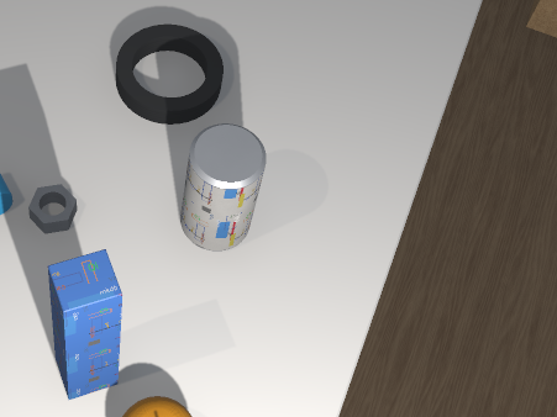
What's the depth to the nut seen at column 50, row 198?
Looks like 100.2 centimetres.

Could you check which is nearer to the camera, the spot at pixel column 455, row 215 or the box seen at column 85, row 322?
I'd say the box seen at column 85, row 322.

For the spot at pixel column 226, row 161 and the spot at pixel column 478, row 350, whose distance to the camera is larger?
Probably the spot at pixel column 478, row 350.

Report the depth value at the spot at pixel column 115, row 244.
99.9 centimetres from the camera.

